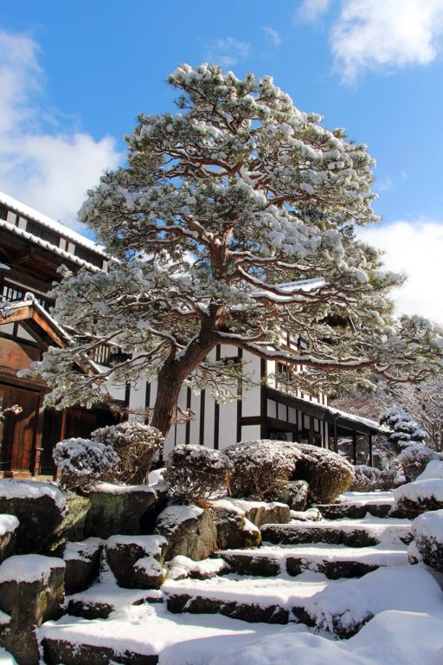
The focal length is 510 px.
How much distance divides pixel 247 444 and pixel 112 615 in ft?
15.4

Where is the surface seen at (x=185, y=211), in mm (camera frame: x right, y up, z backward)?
(-627, 2107, -8984)

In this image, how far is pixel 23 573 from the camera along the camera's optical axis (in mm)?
5441

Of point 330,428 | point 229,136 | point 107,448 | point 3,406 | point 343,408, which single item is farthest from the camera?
point 343,408

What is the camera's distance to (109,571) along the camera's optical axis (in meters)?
6.48

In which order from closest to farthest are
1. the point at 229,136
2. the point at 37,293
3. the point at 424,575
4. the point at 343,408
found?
the point at 424,575
the point at 229,136
the point at 37,293
the point at 343,408

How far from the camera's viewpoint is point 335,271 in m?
8.62

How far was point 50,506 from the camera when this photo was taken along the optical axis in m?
6.41

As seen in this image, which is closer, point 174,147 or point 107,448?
point 107,448

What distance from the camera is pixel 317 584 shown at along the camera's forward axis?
5953 mm

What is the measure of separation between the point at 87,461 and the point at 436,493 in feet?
15.4

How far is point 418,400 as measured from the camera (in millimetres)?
25188

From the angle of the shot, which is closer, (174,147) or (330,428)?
(174,147)

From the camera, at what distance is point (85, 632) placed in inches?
202

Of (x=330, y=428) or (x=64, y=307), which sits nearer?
(x=64, y=307)

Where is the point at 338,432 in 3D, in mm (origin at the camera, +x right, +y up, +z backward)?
(6311, -5379, -27703)

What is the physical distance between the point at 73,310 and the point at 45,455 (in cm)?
857

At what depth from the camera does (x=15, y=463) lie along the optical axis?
13945mm

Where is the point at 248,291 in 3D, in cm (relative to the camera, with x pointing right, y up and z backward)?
(53, 80, -996)

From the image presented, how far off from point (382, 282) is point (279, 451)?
3620 millimetres

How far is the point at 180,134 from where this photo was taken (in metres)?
9.20

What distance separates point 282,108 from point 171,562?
812 cm

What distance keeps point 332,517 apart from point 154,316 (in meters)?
5.23
